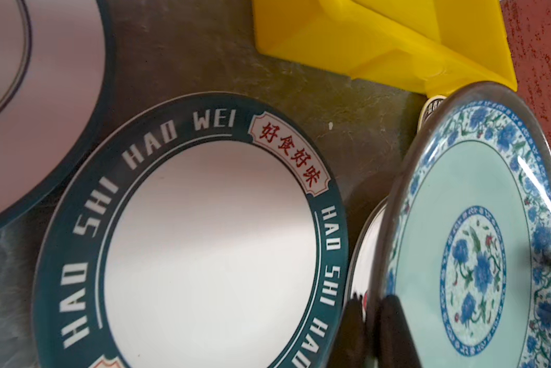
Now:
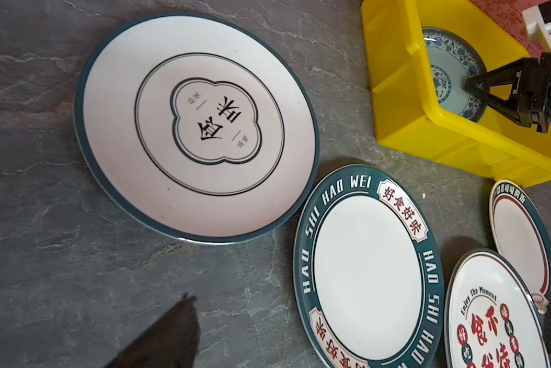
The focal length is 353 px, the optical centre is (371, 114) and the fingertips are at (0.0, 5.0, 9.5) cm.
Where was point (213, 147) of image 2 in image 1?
out of view
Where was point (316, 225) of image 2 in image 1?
[109, 209]
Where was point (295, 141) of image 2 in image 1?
[58, 52]
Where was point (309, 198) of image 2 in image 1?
[85, 164]
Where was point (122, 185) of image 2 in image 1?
out of view
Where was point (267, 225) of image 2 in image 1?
out of view
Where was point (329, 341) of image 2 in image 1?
out of view
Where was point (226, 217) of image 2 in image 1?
out of view
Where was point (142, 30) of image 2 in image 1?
out of view
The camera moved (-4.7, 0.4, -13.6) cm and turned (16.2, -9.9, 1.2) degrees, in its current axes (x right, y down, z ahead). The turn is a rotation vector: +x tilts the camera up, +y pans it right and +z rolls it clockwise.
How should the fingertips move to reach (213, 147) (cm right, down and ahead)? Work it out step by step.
In image 1: out of view, so can't triangulate
Depth by eye: about 27.9 cm
Right of the camera = (x - centre x) * depth / focal length = (213 - 371) * 27.9 / 353 = -12.5 cm
Down from the camera = (y - centre y) * depth / focal length = (147 - 114) * 27.9 / 353 = 2.6 cm
From the fingertips = (right, down, depth) - fingertips = (-12.5, 2.6, 27.9) - (0.0, 5.0, 9.5) = (-12.5, -2.4, 18.4) cm
Between the fingers? no
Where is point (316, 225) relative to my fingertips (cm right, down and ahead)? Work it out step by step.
In image 1: (109, 209)
Lens distortion: small
With the camera's turn undone = (109, 209) rotated by (-16.2, 9.9, -1.2) degrees = (172, 315)
Shift in x = 172 - 316 = -144 px
Pixels from centre = 172 - 371 = -199 px
Depth = (focal length * move right - pixels from centre * move ahead) / shift = (353 * (-4.7) - (-199) * (-13.6)) / (-144) = (-1659.1 - 2706.4) / (-144) = -4365.5 / (-144) = 30.3 cm
Right of the camera: about -4.8 cm
Down from the camera: about 8.9 cm
From the fingertips = (right, down, depth) - fingertips = (-4.8, 8.9, 30.3) - (0.0, 5.0, 9.5) = (-4.8, 3.9, 20.8) cm
Between the fingers? no
